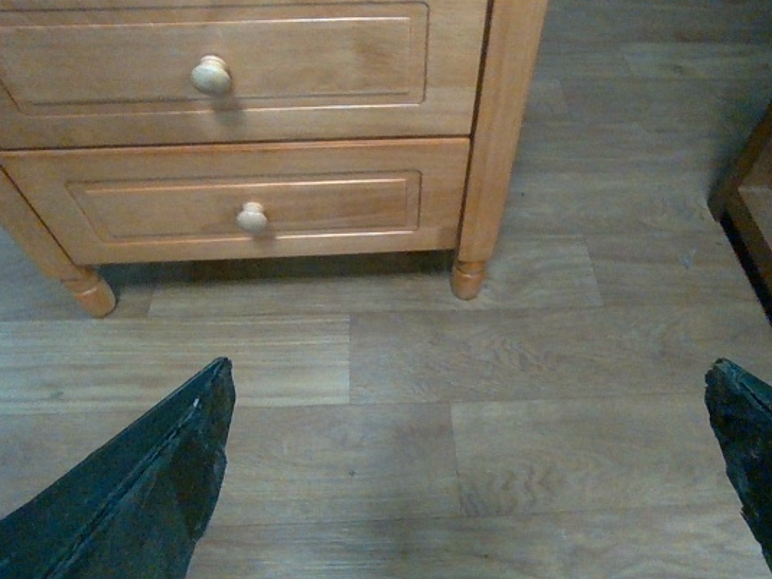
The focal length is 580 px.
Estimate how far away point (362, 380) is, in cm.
60.2
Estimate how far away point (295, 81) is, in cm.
40.8
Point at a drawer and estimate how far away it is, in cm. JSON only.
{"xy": [347, 197], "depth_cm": 50.7}
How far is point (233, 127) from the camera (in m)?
0.436
